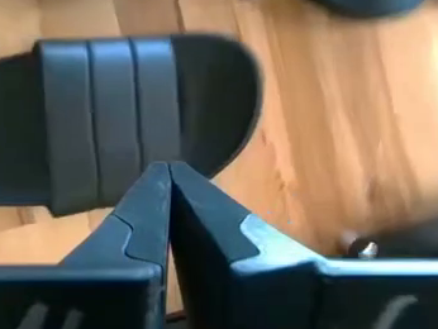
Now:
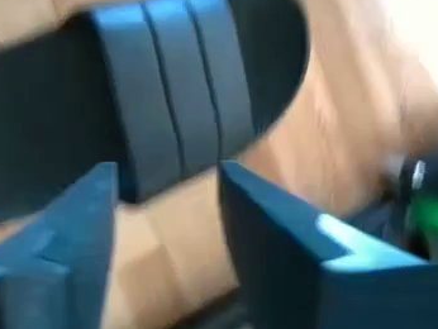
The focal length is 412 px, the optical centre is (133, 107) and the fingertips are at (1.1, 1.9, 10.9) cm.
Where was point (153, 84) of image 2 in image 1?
[82, 111]
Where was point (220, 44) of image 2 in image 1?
[156, 87]
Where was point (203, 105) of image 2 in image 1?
[128, 140]
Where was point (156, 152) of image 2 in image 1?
[75, 171]
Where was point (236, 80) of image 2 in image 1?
[167, 122]
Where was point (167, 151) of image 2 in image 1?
[86, 173]
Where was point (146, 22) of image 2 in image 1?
[86, 58]
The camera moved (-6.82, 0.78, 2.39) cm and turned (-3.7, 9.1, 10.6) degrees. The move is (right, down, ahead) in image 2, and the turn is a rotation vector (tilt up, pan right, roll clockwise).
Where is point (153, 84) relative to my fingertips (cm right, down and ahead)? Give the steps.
Match in image 1: (82, 111)
Lens distortion: small
With the camera's turn undone = (82, 111) rotated by (3.7, -9.1, -10.6) degrees = (13, 100)
Parallax in x = 13 - 153 = -140 px
Pixels from centre = 13 - 133 = -120 px
Depth = (focal length × move right - pixels from centre × move ahead) / parallax = (412 × (-6.82) - (-120) × 2.39) / (-140) = (-2809.84 - (-286.8)) / (-140) = -2523.04 / (-140) = 18.0 cm
Right of the camera = (x - centre x) × depth / focal length = (153 - 133) × 18.0 / 412 = 0.9 cm
Down from the camera = (y - centre y) × depth / focal length = (84 - 107) × 18.0 / 412 = -1.0 cm
From the fingertips = (right, down, depth) - fingertips = (0.9, -1.0, 18.0) - (1.1, 1.9, 10.9) = (-0.2, -2.9, 7.1) cm
Between the fingers? no
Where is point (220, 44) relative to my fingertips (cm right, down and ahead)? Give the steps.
Match in image 1: (156, 87)
Lens distortion: small
With the camera's turn undone = (156, 87) rotated by (3.7, -9.1, -10.6) degrees = (84, 62)
Parallax in x = 84 - 220 = -136 px
Pixels from centre = 84 - 133 = -49 px
Depth = (focal length × move right - pixels from centre × move ahead) / parallax = (412 × (-6.82) - (-49) × 2.39) / (-136) = (-2809.84 - (-117.11)) / (-136) = -2692.73 / (-136) = 19.8 cm
Right of the camera = (x - centre x) × depth / focal length = (220 - 133) × 19.8 / 412 = 4.2 cm
Down from the camera = (y - centre y) × depth / focal length = (44 - 107) × 19.8 / 412 = -3.0 cm
From the fingertips = (right, down, depth) - fingertips = (4.2, -3.0, 19.8) - (1.1, 1.9, 10.9) = (3.1, -4.9, 8.9) cm
Between the fingers? no
